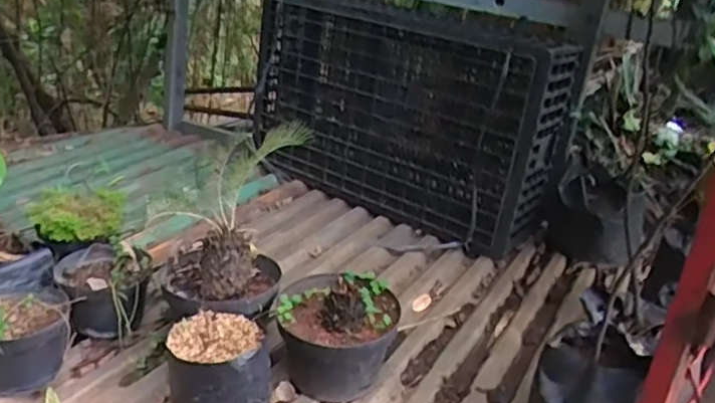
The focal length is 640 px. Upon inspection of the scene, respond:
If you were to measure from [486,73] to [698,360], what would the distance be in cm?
84.7

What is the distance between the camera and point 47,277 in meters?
1.134

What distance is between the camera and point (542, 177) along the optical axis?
1660 millimetres

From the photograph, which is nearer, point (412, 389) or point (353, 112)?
point (412, 389)

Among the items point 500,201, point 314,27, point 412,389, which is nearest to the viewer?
point 412,389

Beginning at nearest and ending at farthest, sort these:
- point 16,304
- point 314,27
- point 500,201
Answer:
1. point 16,304
2. point 500,201
3. point 314,27

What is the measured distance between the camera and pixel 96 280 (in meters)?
1.156

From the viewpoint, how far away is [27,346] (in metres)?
0.990

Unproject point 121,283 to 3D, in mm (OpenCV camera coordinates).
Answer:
(-429, 149, 1154)

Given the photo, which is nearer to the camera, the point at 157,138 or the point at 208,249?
the point at 208,249

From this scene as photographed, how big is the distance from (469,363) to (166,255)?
718mm

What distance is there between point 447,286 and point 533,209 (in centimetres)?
40.7

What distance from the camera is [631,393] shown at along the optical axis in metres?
0.879

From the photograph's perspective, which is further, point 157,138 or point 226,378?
point 157,138

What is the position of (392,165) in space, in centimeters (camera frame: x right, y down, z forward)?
(9.4, -9.8, 173.5)

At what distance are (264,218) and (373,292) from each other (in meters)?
0.670

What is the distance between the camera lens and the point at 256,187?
1882 millimetres

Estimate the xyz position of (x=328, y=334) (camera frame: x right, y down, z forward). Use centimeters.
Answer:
(-4.7, 21.9, 105.5)

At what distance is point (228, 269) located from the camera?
1096mm

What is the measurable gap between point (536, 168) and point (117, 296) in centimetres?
102.9

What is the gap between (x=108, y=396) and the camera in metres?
1.034

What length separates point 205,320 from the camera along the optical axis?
0.994m

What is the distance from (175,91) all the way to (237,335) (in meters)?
1.476
